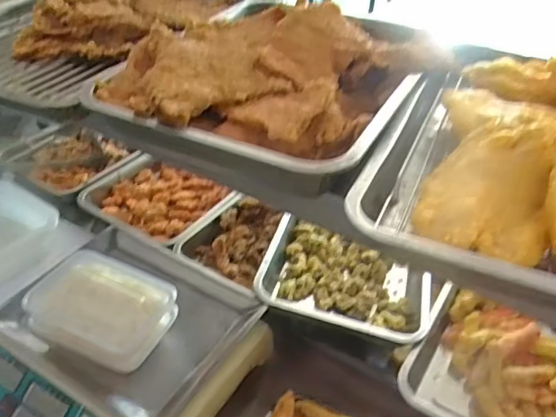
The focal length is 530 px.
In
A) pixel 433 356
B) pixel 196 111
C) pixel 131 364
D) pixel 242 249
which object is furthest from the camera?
pixel 242 249

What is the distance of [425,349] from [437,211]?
42.1 centimetres

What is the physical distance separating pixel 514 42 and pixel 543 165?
43.07 inches

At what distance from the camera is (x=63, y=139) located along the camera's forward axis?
1203 millimetres

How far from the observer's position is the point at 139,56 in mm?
509

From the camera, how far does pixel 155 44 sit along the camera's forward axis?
20.03 inches

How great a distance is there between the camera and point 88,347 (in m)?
0.64

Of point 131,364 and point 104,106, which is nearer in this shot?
point 104,106

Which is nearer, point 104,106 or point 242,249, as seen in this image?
point 104,106

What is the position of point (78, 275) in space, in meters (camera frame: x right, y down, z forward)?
(-0.261, 0.088, 0.689)

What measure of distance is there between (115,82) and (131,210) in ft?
2.05

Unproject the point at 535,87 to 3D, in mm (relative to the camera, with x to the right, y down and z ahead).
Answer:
(239, -112, 491)

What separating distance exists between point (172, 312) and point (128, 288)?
6.8 cm

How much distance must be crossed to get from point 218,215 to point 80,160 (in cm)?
38.9

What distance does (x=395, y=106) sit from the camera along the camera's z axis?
0.46 m

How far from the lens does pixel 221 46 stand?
497 mm

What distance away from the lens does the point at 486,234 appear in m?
0.35

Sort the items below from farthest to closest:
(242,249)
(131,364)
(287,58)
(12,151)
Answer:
(12,151), (242,249), (131,364), (287,58)

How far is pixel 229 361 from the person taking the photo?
2.350 ft

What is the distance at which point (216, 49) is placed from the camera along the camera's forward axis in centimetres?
48.8

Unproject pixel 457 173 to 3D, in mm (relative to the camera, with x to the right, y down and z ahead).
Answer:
(134, -26, 392)

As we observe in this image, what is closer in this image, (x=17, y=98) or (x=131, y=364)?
(x=17, y=98)

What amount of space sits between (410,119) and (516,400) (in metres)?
0.45
